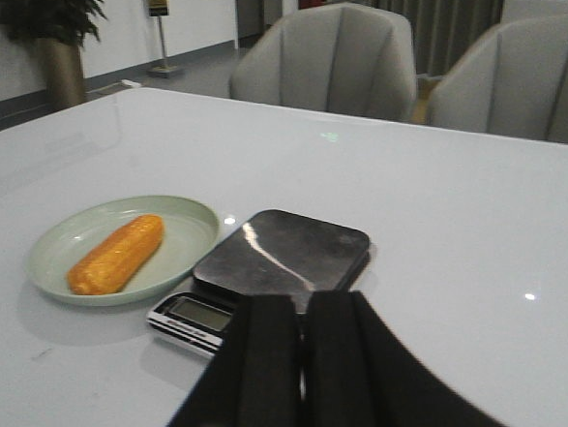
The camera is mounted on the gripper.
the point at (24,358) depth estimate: 414 mm
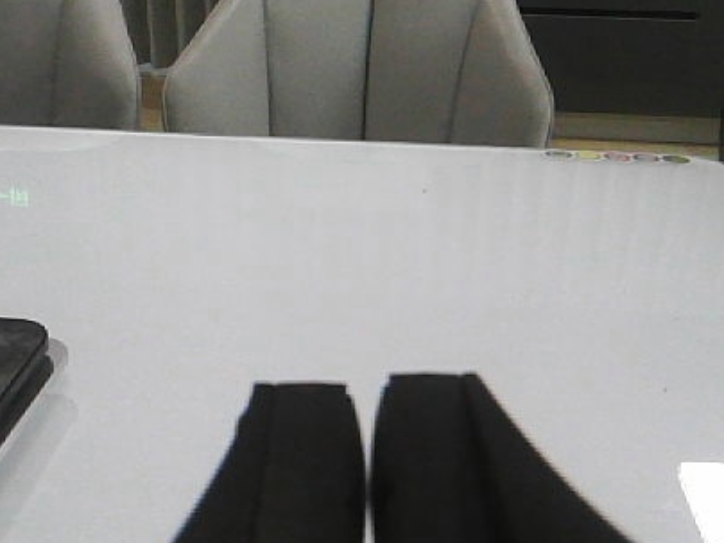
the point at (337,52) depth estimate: 1144 mm
